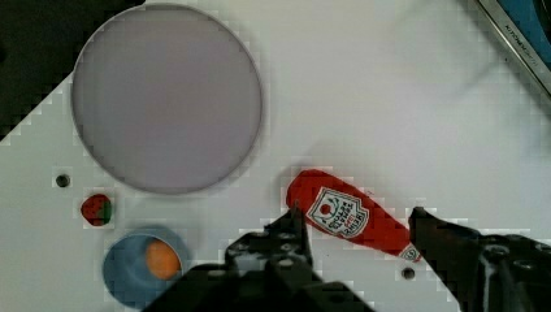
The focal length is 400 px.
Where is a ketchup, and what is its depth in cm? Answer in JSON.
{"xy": [348, 217], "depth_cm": 50.4}
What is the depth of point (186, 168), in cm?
51.6
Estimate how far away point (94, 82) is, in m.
0.492
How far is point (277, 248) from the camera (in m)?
0.123
